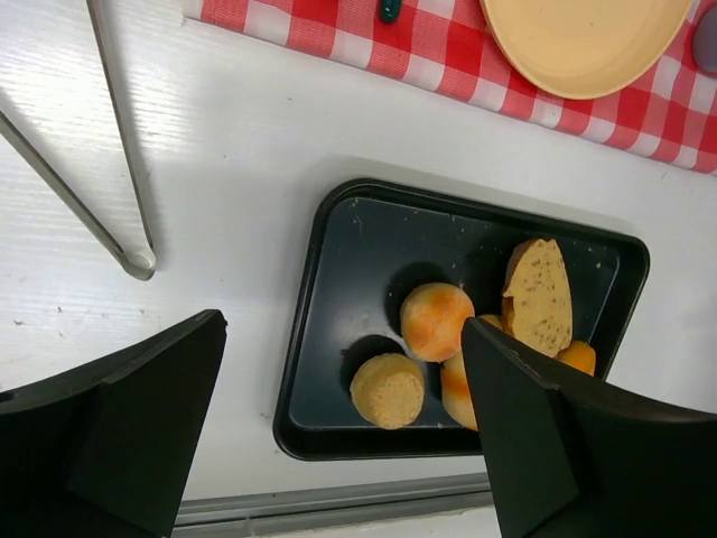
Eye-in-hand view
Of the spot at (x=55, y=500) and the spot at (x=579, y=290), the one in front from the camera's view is the spot at (x=55, y=500).
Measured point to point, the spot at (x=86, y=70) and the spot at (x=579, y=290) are 44 centimetres apart.
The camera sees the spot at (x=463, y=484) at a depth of 48 centimetres.
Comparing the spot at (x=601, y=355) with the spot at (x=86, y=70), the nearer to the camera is the spot at (x=86, y=70).
